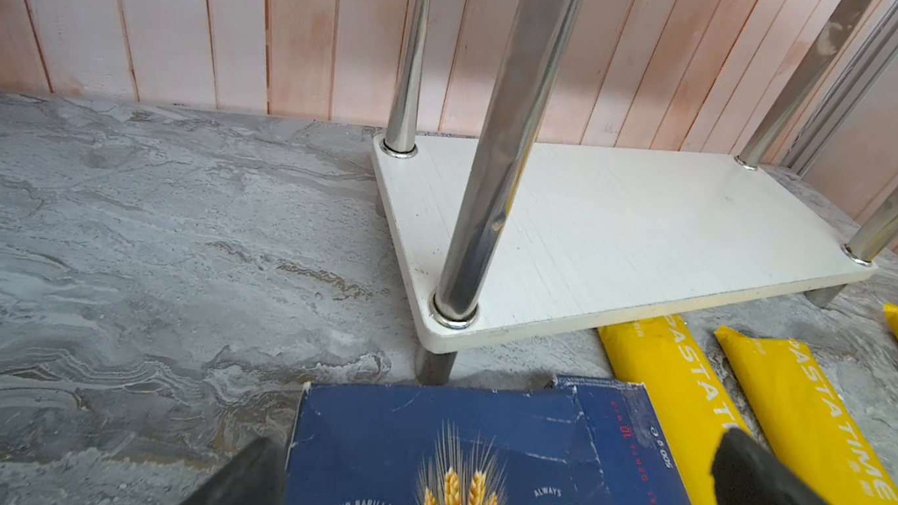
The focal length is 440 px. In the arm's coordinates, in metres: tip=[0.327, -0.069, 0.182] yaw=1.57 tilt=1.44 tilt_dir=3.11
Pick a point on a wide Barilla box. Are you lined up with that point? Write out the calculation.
Wide Barilla box: pixel (458, 496)
Spot straight below the gripper: below the image
Offset right in the image ≈ 0.009 m
Offset up in the image ≈ 0.035 m
Image right, in the arm's axes = (cos(yaw), sin(yaw)) = (cos(1.57), sin(1.57)) = (0.001, 1.000)
Image up, in the arm's axes = (-sin(yaw), cos(yaw)) = (-1.000, 0.001)
Move = offset right * image right + offset up * image up = 0.009 * (0.001, 1.000) + 0.035 * (-1.000, 0.001) = (-0.035, 0.009) m
Goal = tip + move = (0.327, -0.069) + (-0.035, 0.009) = (0.292, -0.060) m
Length of the move = sqrt((-0.035)^2 + 0.009^2) = 0.036 m
Lined up (within 0.02 m)? 0.036 >= 0.02, so no
